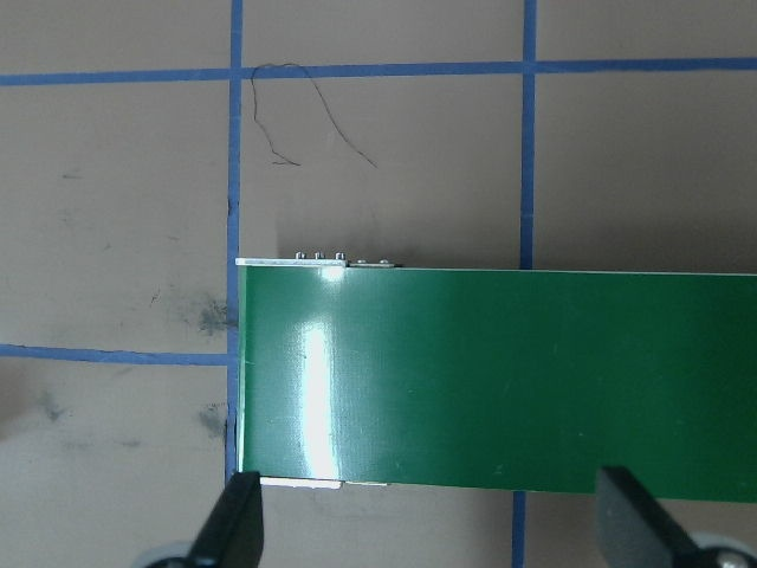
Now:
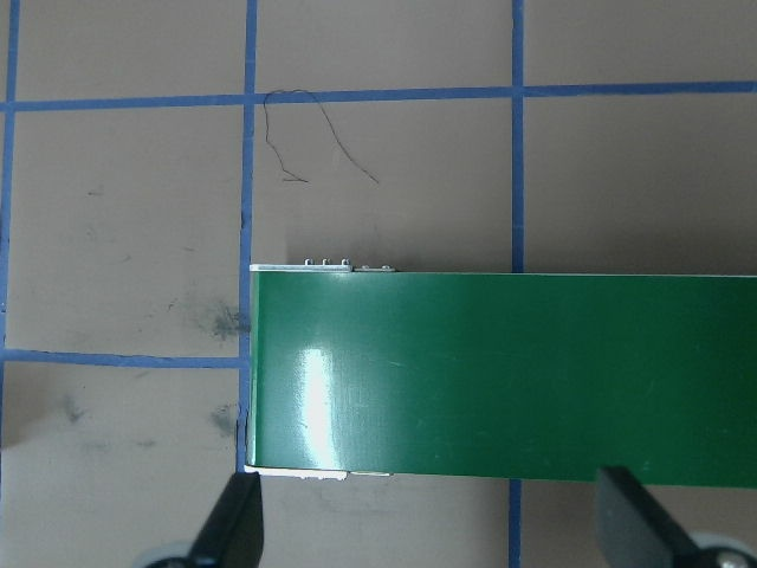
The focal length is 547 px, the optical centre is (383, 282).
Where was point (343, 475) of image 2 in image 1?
[337, 484]
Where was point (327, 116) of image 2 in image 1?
[320, 93]
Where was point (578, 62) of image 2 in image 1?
[597, 34]
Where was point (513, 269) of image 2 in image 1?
[521, 262]
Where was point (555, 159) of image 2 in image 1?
[569, 142]
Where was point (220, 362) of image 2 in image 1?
[207, 359]
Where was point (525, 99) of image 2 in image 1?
[537, 76]
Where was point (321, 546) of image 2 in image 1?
[314, 551]
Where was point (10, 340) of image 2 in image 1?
out of view
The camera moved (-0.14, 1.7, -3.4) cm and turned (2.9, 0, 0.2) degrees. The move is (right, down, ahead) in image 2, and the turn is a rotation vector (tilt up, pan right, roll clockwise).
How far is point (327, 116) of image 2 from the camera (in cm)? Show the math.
Same point in image 1: (320, 93)
Lens distortion: small
Without the rotation = (320, 93) rotated by (-2.9, 0, -0.2) degrees = (320, 124)
Parallax in y = 124 - 116 = 8 px, too small to triangulate
Depth by eye ≈ 49.7 cm
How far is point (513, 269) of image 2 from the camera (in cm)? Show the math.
Same point in image 1: (521, 262)
Lens distortion: small
Without the rotation = (521, 262) rotated by (-2.9, 0, -0.2) degrees = (521, 289)
Parallax in y = 289 - 269 = 20 px
Pixels from centre = 289 - 282 = 7 px
Depth = (focal length · move down - pixels from centre · move ahead) / parallax = (547 · 1.7 - 7 · (-3.4)) / 20 = (929.9 - (-23.8)) / 20 = 953.7 / 20 = 47.7 cm
